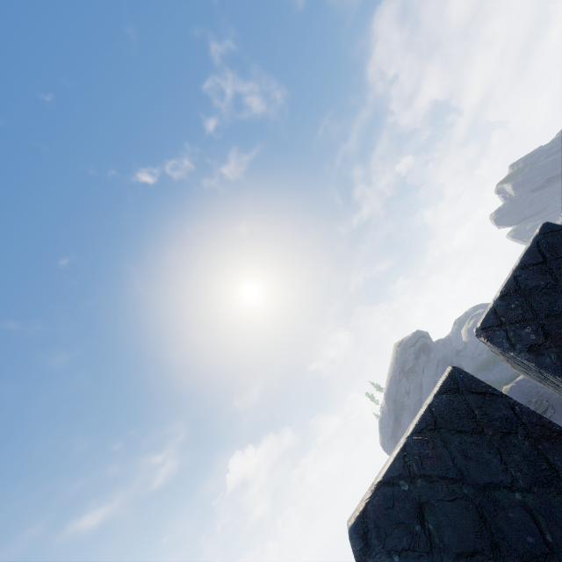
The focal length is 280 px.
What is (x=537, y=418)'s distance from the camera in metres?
1.72

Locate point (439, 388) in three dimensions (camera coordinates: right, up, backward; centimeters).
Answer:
(106, -72, -189)

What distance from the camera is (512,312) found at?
275 cm

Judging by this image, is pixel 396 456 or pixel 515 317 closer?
pixel 396 456

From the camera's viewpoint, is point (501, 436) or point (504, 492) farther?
point (501, 436)

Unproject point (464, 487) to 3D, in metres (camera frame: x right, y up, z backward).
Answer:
(0.92, -1.04, -1.42)

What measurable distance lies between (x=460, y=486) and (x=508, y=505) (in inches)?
8.3

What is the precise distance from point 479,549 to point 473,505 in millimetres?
167

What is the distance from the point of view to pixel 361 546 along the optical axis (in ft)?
4.11

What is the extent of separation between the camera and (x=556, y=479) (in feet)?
4.79

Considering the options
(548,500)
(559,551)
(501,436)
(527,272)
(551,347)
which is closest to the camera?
(559,551)

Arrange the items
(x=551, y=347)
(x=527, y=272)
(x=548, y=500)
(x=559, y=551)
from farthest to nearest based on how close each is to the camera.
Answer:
(x=527, y=272), (x=551, y=347), (x=548, y=500), (x=559, y=551)

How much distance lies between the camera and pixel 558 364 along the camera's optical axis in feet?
8.16

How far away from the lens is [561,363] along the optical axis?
2479 mm

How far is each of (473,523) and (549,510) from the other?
399mm

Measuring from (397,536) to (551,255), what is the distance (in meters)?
2.91

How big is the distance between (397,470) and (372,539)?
340mm

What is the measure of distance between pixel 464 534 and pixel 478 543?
0.05m

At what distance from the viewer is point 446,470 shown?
4.85 ft

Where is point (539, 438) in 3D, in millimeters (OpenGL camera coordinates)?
(1493, -910, -1622)

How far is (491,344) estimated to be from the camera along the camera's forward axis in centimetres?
281

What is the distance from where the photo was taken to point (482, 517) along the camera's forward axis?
1.32 metres

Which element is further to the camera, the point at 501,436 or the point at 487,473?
the point at 501,436
